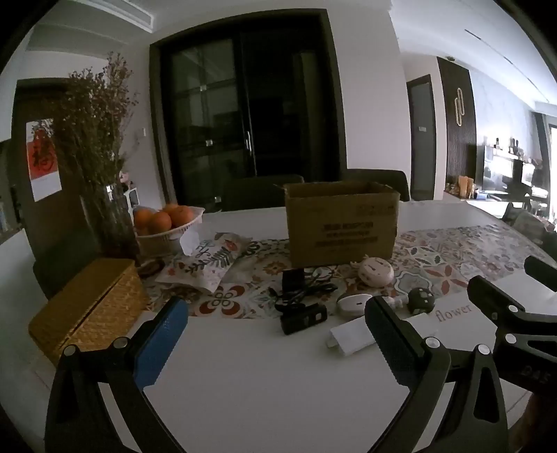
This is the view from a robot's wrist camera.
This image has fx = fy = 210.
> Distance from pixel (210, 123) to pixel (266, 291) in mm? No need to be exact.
About 1633 millimetres
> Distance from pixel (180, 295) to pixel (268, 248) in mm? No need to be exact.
About 247 millimetres
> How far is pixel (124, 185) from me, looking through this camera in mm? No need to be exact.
About 1515 millimetres
